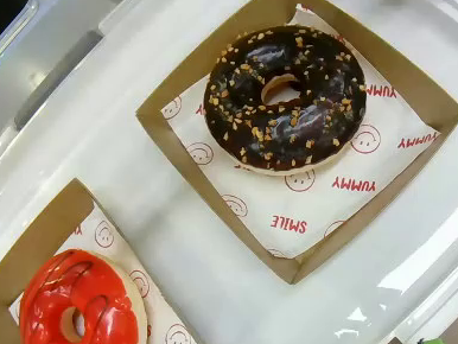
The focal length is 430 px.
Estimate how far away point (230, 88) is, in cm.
23.1
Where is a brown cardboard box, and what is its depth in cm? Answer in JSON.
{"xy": [272, 8], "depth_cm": 24.7}
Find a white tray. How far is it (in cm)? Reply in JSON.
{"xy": [285, 343], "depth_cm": 23.6}
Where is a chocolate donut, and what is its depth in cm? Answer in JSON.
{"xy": [285, 138], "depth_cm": 22.0}
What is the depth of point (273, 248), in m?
0.244
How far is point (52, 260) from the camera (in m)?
0.254
